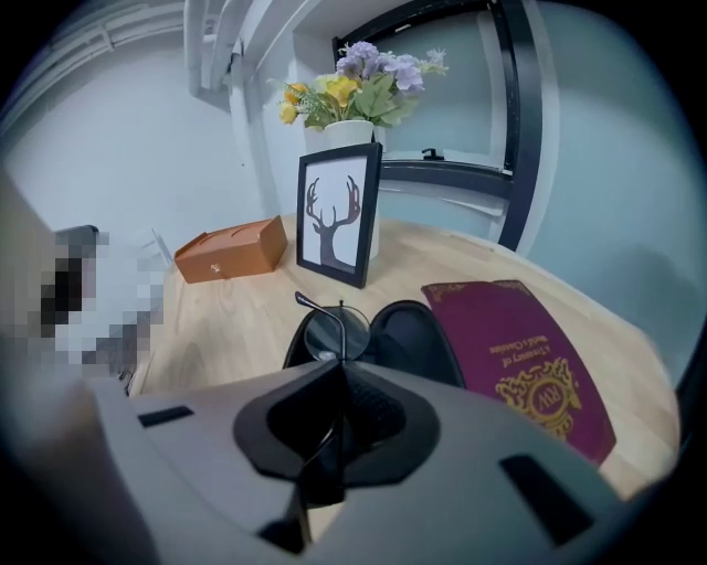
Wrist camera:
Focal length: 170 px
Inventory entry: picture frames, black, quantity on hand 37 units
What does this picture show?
It shows a gripper over a light wooden table that holds a pair of glasses, a black case, a maroon book, a framed deer picture, a brown box and a vase of flowers.
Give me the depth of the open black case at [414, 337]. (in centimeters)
Roughly 14.9 cm from the viewpoint.
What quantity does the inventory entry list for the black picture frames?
The entry lists 37 units.
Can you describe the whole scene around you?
I'm working above a light wooden table beside a window with a dark frame, in a room with pale walls. Yellow and purple flowers stand in a white vase behind a black-framed picture of a deer's head, with a brown box to the left. Closer to me are a pair of glasses, a black case and a maroon book with gold decoration.
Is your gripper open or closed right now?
It looks closed, or nearly so, around the glasses.
